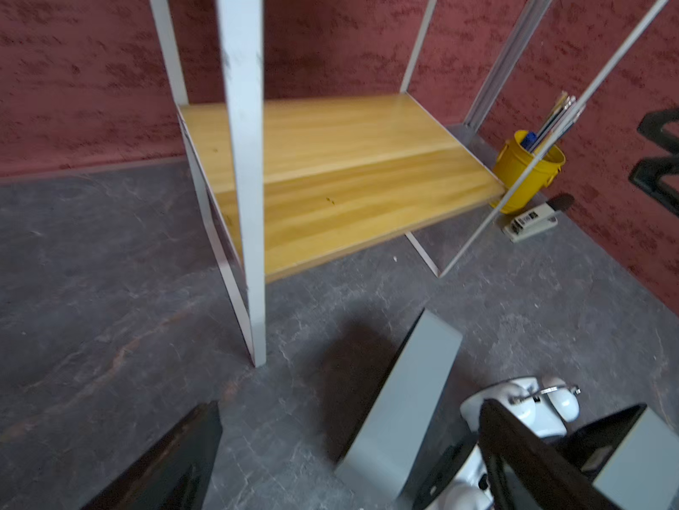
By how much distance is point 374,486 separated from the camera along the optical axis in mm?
206

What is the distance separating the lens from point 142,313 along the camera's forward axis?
1.045 feet

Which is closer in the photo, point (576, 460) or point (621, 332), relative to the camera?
point (576, 460)

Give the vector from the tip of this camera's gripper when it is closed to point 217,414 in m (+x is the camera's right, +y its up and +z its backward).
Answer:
(-0.044, -0.001, -0.003)

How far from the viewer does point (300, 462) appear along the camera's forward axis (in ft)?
0.891

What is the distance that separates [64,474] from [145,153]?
40.2 cm

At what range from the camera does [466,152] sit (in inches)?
13.33

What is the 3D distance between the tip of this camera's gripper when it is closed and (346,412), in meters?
0.233

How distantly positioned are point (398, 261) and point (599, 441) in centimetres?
28.7

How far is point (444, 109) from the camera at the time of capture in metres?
0.737

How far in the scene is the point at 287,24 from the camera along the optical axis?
42.7 cm

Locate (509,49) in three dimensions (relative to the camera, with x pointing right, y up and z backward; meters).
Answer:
(0.408, 0.462, -0.669)

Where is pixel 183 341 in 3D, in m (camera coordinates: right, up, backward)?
(-0.165, -0.087, -0.311)

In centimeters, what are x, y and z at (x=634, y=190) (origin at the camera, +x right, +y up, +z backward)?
(59.7, 12.3, -55.9)

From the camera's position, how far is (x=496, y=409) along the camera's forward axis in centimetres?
8.5

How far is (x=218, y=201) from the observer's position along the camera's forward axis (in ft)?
0.713

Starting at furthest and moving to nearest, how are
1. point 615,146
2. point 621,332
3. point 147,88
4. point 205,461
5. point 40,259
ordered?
point 615,146 → point 621,332 → point 147,88 → point 40,259 → point 205,461

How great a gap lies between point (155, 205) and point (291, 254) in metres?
0.304

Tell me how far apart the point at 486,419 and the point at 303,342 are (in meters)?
0.267

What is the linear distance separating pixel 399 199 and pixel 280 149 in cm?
11.9

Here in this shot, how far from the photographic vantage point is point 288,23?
42.6 centimetres

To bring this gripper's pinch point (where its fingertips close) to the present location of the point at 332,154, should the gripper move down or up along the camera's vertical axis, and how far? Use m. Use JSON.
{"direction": "up", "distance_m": 0.142}

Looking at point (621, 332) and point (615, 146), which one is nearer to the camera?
point (621, 332)

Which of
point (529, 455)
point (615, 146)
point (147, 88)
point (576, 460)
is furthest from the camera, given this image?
point (615, 146)

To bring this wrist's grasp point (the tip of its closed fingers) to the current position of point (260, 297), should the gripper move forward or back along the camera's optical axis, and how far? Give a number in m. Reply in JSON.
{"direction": "forward", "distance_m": 0.106}

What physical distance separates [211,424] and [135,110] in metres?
0.479

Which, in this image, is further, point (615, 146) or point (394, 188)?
point (615, 146)
